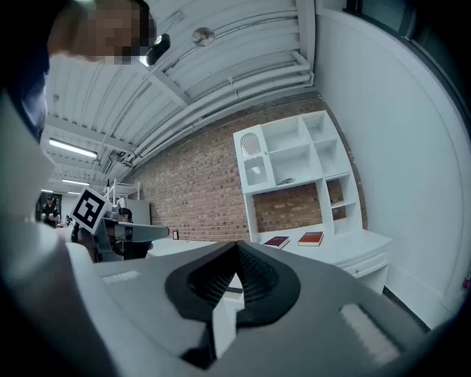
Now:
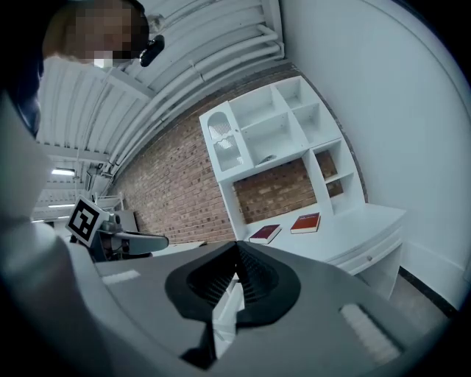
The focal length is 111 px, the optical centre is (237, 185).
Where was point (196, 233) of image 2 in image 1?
[210, 233]
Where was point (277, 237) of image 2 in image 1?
[286, 247]
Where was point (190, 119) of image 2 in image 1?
[220, 130]
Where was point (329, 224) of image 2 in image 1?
[330, 242]
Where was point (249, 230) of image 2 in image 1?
[261, 237]
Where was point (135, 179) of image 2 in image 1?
[156, 173]
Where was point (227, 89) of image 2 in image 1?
[258, 109]
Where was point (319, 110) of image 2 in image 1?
[336, 144]
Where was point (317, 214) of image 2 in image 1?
[321, 232]
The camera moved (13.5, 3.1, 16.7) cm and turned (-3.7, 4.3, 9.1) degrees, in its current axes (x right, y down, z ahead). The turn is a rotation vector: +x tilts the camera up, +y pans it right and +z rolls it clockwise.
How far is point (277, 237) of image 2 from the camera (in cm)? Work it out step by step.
Match in image 1: (286, 247)
Lens distortion: too large to triangulate
Depth by eye ≈ 68.0 cm
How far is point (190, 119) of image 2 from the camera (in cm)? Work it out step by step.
Match in image 1: (220, 130)
Lens distortion: too large to triangulate
Depth by eye ≈ 134.0 cm
